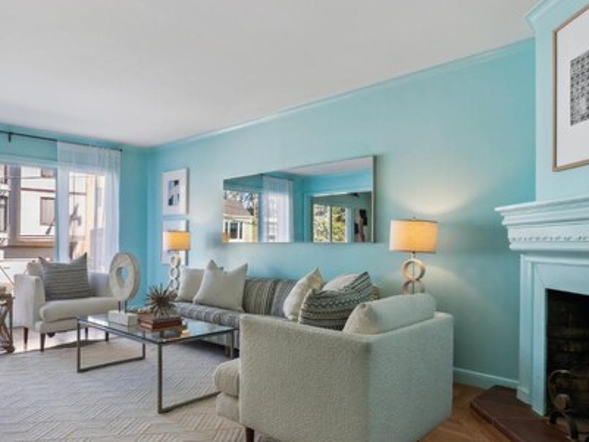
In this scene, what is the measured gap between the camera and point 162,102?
4376 mm

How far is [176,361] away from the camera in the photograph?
148 inches

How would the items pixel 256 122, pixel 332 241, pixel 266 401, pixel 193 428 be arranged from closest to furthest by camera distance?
pixel 266 401 < pixel 193 428 < pixel 332 241 < pixel 256 122

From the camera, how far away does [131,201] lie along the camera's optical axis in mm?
6332

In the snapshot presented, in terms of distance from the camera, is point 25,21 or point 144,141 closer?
point 25,21

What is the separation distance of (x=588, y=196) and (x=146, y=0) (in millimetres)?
2538

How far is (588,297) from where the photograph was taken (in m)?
2.60

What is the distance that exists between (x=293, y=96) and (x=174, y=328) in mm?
2449

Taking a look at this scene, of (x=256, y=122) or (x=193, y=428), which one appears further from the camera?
(x=256, y=122)

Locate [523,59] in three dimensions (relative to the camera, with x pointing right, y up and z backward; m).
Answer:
(1.57, 1.10, -3.21)

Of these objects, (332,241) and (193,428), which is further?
(332,241)

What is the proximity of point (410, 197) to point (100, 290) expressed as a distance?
3.41 metres

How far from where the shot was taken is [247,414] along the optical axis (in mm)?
2050

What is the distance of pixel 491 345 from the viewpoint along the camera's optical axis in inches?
128

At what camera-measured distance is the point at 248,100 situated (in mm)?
4402

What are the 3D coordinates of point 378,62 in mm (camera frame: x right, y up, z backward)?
(637, 1216, -3526)

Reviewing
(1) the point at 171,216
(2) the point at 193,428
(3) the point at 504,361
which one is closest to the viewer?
(2) the point at 193,428

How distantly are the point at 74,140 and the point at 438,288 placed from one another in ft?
16.1

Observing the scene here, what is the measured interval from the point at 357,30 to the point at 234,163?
2613 mm

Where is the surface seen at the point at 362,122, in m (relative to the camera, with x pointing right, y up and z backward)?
(0.61, 0.89, -4.11)

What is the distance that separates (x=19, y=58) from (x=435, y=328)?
345cm

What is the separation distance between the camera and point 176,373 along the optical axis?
3.44 m

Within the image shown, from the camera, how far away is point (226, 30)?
9.68 feet
